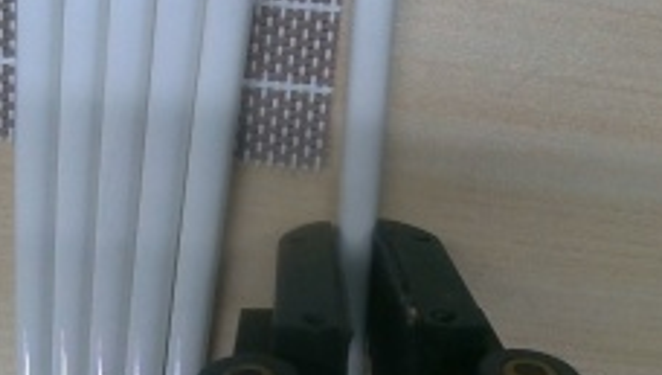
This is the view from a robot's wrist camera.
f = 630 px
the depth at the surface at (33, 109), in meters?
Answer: about 0.097 meters
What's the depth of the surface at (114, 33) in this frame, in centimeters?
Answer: about 9.6 centimeters
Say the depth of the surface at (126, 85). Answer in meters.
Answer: about 0.097 meters
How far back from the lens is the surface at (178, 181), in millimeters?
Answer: about 101 millimeters
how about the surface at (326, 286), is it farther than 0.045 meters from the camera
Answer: yep
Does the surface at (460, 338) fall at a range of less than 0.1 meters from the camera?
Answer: yep
